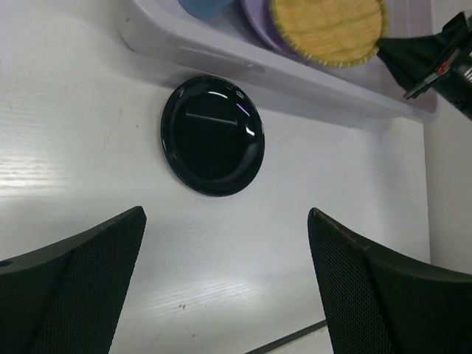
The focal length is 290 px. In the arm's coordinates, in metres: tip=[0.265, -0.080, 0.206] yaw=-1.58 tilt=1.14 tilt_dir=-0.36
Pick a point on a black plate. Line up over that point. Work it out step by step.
Black plate: at (212, 132)
Where the gripper would land: (121, 215)
Error right in the picture ~ 0.098 m
Error up in the picture ~ 0.105 m
Picture right, in the arm's axes = (cos(yaw), sin(yaw)) = (cos(-1.58), sin(-1.58)) = (-0.009, -1.000)
Picture up, in the arm's axes = (-sin(yaw), cos(yaw)) = (1.000, -0.009)
Move = error right * picture right + error up * picture up = 0.098 * (-0.009, -1.000) + 0.105 * (1.000, -0.009) = (0.104, -0.099) m
New position = tip + move = (0.265, -0.080) + (0.104, -0.099) = (0.369, -0.179) m
Length of the move = sqrt(0.104**2 + (-0.099)**2) = 0.144 m
Already lined up (within 0.02 m)? 0.144 >= 0.02, so no
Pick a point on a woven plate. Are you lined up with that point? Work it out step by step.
Woven plate: at (336, 33)
Where the gripper would land: (121, 215)
Error right in the picture ~ 0.240 m
Error up in the picture ~ 0.250 m
Picture right, in the arm's axes = (cos(yaw), sin(yaw)) = (cos(-1.58), sin(-1.58)) = (-0.009, -1.000)
Picture up, in the arm's axes = (-sin(yaw), cos(yaw)) = (1.000, -0.009)
Move = error right * picture right + error up * picture up = 0.240 * (-0.009, -1.000) + 0.250 * (1.000, -0.009) = (0.248, -0.242) m
New position = tip + move = (0.265, -0.080) + (0.248, -0.242) = (0.513, -0.322) m
Length of the move = sqrt(0.248**2 + (-0.242)**2) = 0.347 m
Lined up (within 0.02 m)? 0.347 >= 0.02, so no
